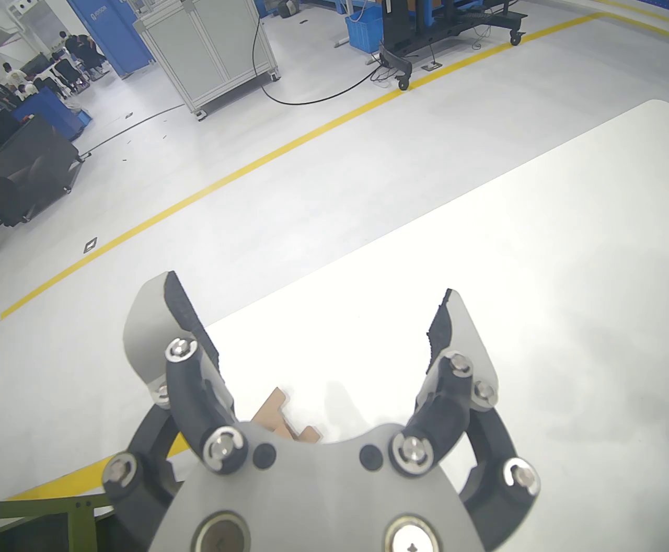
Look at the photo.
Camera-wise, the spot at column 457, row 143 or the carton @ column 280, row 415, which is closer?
the carton @ column 280, row 415
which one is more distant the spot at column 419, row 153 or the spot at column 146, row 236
the spot at column 146, row 236
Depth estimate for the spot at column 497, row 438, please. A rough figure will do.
0.07 metres
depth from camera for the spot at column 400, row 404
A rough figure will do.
0.28 metres
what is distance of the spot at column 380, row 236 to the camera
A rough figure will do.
1.16 metres
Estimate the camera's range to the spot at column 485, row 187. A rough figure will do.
0.39 metres
